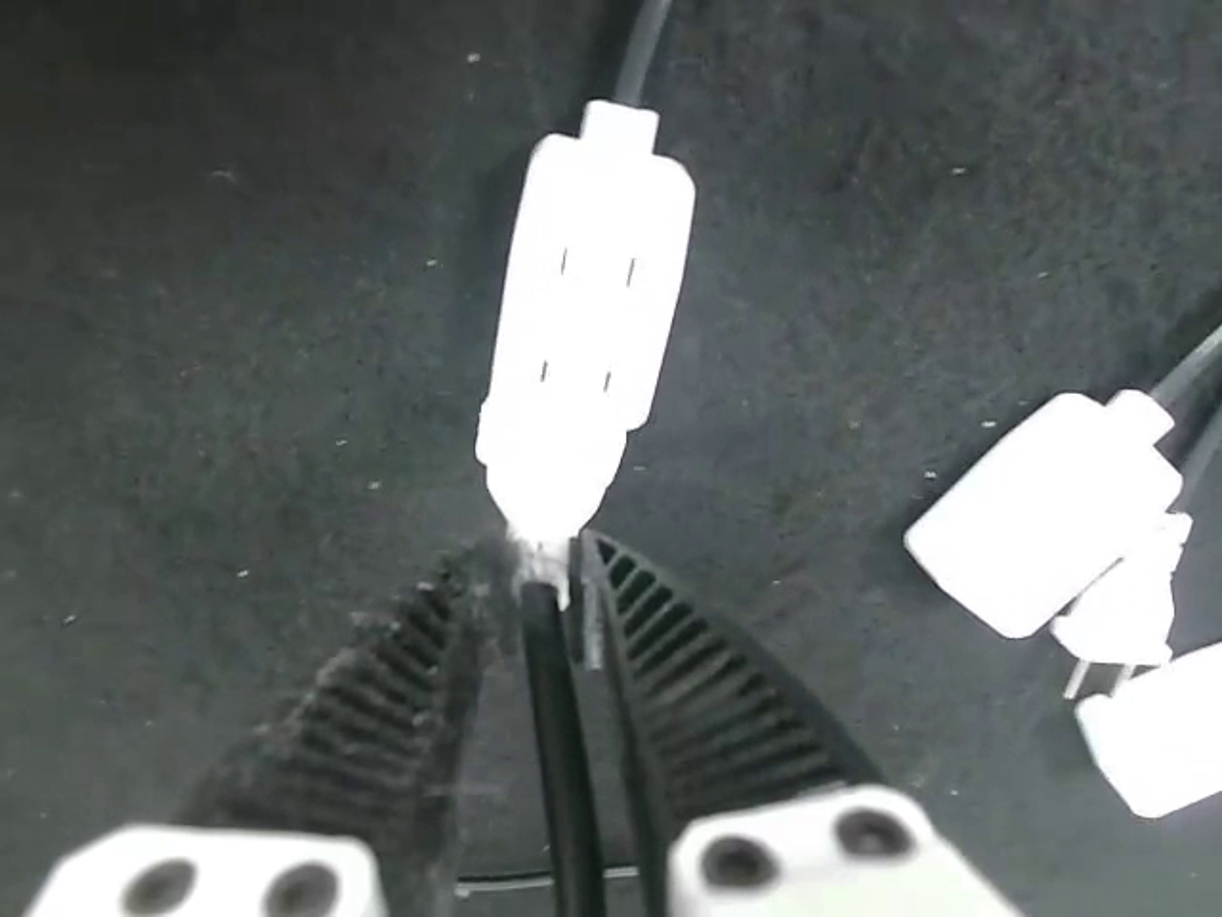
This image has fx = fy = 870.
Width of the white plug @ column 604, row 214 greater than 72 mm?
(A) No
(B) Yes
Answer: (A)
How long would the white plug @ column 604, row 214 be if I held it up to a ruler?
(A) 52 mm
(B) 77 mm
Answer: (B)
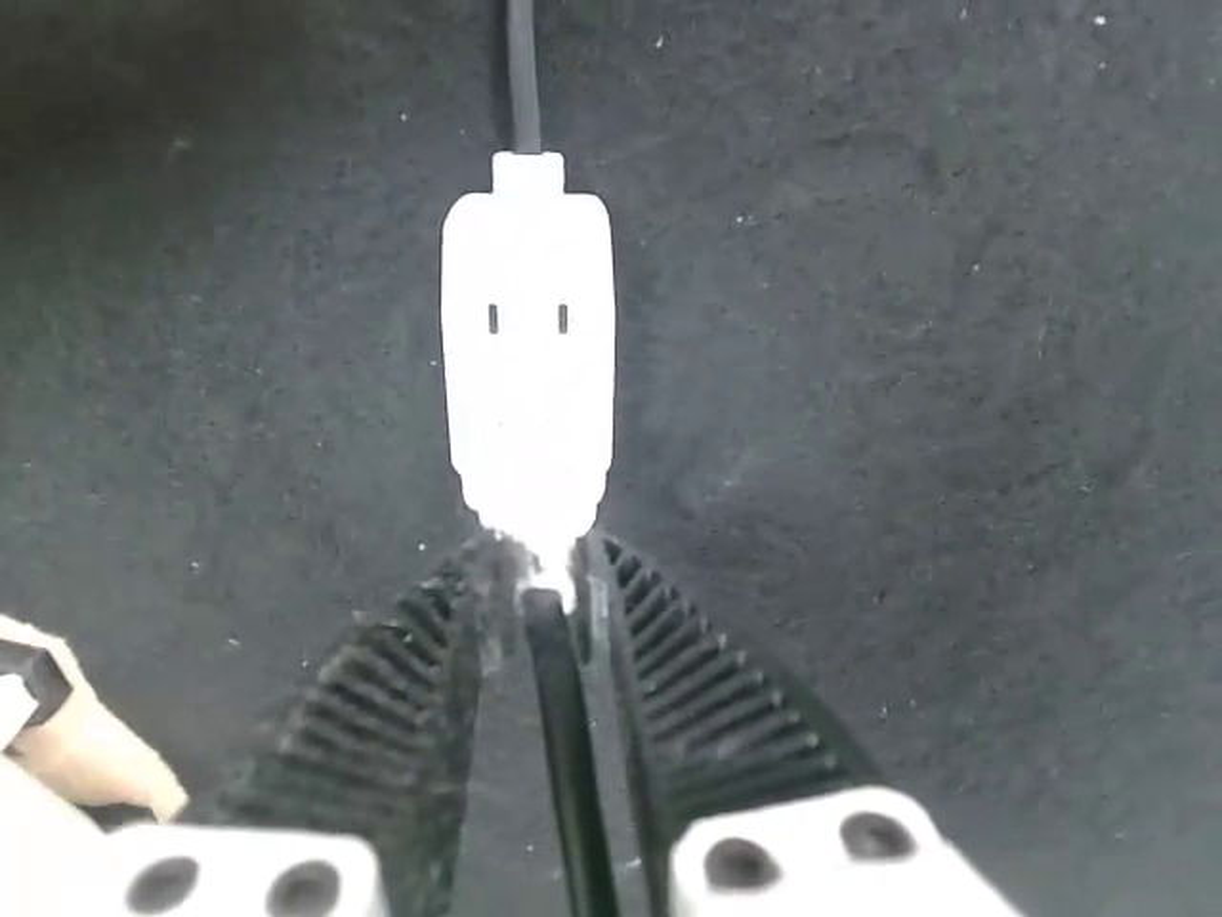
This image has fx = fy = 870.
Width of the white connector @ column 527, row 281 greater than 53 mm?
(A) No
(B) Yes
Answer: (A)
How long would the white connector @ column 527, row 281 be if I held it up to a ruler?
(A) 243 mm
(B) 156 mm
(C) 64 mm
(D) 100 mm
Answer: (C)
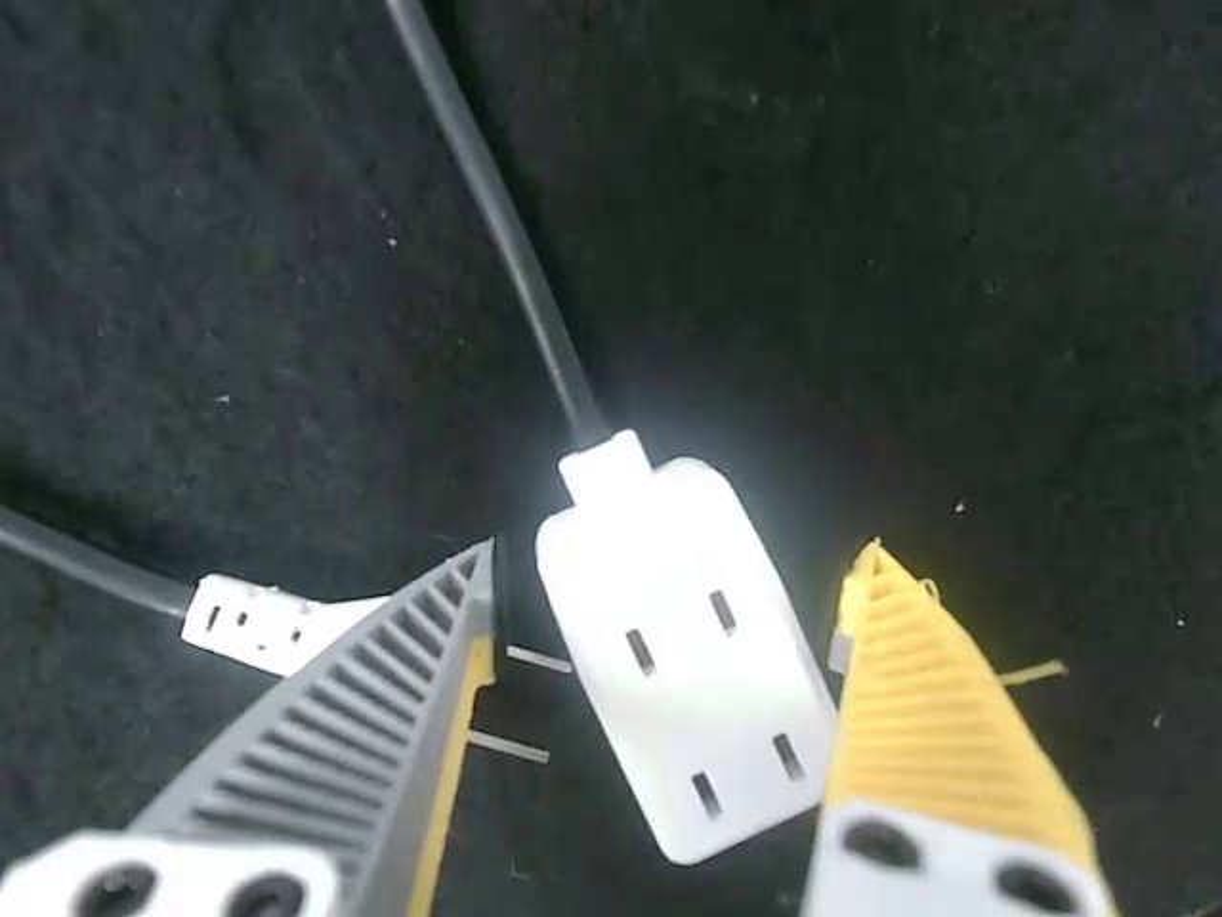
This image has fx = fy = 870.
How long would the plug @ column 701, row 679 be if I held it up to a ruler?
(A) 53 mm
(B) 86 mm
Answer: (A)
